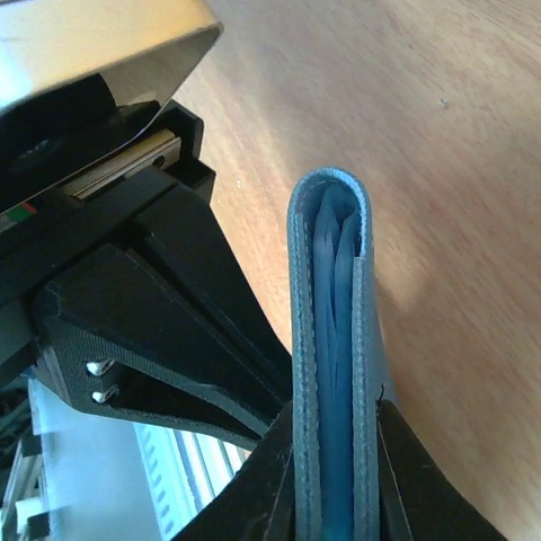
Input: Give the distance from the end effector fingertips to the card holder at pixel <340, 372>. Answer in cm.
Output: 2.4 centimeters
